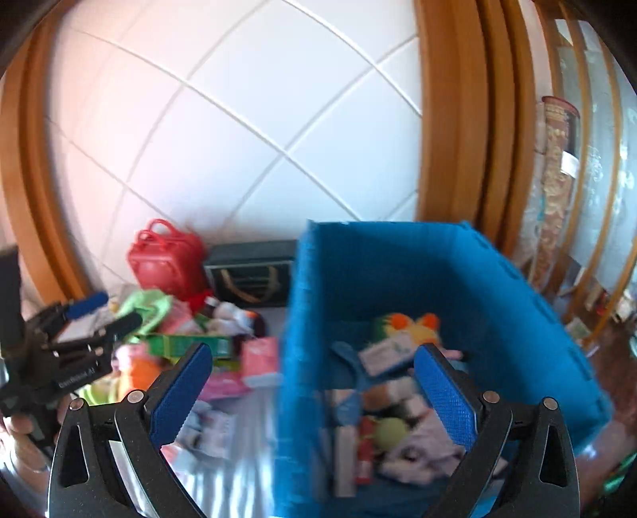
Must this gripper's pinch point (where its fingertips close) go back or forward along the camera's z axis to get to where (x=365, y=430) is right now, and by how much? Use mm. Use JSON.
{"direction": "forward", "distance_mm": 246}

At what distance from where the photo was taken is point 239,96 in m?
0.58

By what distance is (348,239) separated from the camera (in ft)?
1.85

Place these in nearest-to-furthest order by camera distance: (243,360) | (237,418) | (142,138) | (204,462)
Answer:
(204,462) < (237,418) < (243,360) < (142,138)

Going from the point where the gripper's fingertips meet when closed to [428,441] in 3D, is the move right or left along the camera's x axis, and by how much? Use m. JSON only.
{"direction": "right", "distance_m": 0.190}

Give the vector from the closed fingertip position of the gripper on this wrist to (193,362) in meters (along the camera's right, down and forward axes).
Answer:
(-0.053, 0.002, -0.038)

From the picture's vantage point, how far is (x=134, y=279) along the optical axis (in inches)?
34.27

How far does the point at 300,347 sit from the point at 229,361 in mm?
395

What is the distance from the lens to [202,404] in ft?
1.39

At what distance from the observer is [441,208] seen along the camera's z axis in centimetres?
71.3

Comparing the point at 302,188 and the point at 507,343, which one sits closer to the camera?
the point at 507,343

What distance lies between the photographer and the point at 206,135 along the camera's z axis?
63.1cm

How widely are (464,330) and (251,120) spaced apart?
32.24 inches

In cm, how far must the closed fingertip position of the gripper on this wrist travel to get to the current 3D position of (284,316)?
59.5

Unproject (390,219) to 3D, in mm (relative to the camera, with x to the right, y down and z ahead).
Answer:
(277, -189, 841)

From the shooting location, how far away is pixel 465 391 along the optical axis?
6.7 centimetres

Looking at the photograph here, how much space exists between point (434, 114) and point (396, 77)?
0.18 metres

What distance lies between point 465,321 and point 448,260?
0.556 feet

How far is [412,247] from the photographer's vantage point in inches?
22.30

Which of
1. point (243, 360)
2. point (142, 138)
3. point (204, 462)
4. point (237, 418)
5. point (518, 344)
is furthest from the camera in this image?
point (142, 138)

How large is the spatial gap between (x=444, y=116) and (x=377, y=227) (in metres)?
0.43

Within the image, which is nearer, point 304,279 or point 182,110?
point 304,279

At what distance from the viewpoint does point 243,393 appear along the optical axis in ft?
1.62

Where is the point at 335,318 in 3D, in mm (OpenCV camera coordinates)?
(60, 130, 673)

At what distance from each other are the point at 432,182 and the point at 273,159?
50.0 cm

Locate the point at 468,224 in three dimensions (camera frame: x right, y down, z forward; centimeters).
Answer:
(37.4, -11.5, 50.0)

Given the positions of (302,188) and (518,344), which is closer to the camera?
(518,344)
